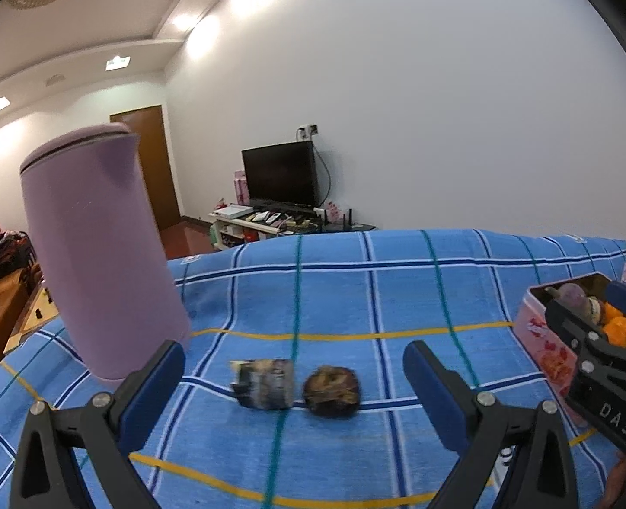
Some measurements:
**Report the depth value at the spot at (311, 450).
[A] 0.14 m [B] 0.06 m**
[A] 0.14 m

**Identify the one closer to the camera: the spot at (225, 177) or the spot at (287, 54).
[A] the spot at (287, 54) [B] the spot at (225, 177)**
[A] the spot at (287, 54)

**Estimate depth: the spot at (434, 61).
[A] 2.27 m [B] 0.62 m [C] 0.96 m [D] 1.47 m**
[C] 0.96 m

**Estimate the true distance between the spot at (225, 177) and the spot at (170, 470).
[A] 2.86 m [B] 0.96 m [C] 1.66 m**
[A] 2.86 m

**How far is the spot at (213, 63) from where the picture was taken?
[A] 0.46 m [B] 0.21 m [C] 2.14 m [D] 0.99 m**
[C] 2.14 m

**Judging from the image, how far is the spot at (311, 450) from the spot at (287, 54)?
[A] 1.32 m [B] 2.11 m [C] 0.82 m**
[B] 2.11 m

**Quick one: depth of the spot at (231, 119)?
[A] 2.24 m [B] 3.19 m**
[A] 2.24 m

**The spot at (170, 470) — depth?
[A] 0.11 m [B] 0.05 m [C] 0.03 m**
[A] 0.11 m

